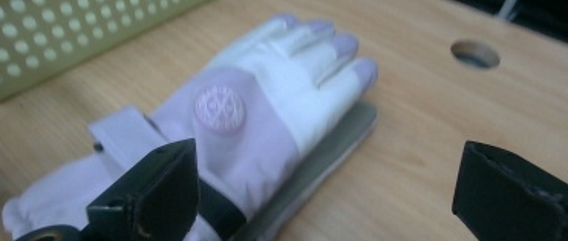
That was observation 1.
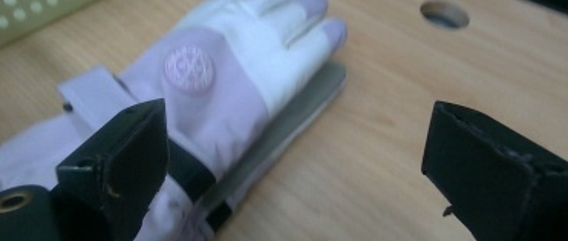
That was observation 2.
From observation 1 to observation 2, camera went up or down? Down.
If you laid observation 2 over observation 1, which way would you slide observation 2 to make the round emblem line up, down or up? Down.
